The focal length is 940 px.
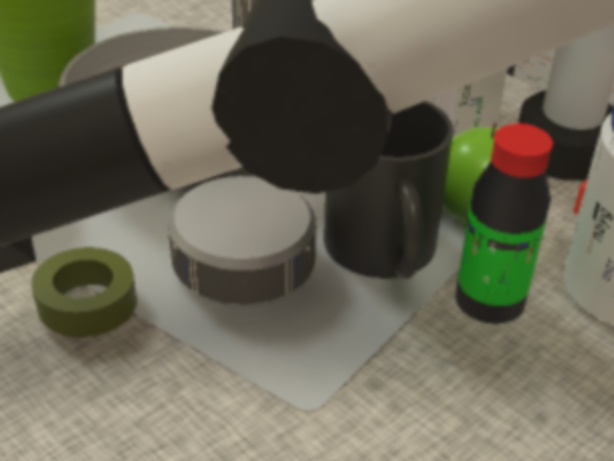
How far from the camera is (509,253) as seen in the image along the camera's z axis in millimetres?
507

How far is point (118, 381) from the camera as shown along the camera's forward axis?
501 mm

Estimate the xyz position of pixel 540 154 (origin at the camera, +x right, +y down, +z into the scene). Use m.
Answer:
(0.119, -0.039, 0.476)

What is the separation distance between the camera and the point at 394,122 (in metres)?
0.58

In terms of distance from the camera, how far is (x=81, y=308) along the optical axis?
51.4 cm

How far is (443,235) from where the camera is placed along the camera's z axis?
601mm

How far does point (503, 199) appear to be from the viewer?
0.49 m

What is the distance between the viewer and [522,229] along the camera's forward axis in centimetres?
49.7

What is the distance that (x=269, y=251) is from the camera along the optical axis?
0.53 m

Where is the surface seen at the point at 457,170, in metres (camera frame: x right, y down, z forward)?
(0.092, -0.036, 0.577)

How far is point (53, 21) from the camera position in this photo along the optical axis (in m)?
0.66
